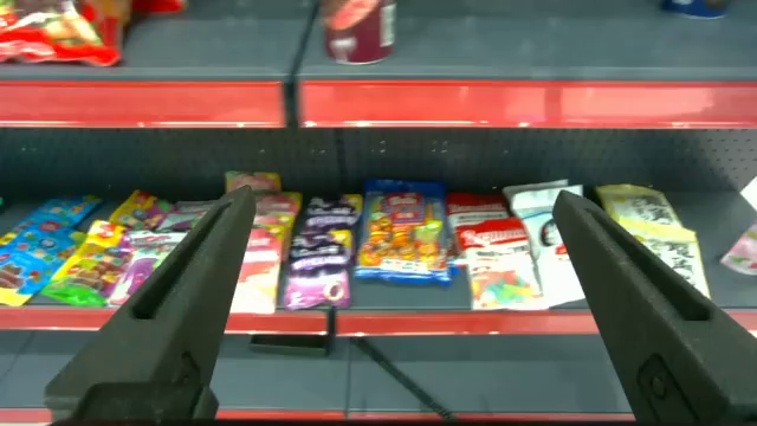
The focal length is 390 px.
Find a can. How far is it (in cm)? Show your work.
Pixel: (358, 19)
Opposite edges: (324, 31), (394, 31)
Size in pixels = 394 − 324 = 70 px
Real size ≈ 6.3 cm
Distance from the camera = focal length × real size ÷ size in pixels = 390 × 6.3 ÷ 70 = 35.1 cm
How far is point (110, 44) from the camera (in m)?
0.378
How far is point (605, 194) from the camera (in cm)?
80.5
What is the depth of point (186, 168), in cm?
79.7
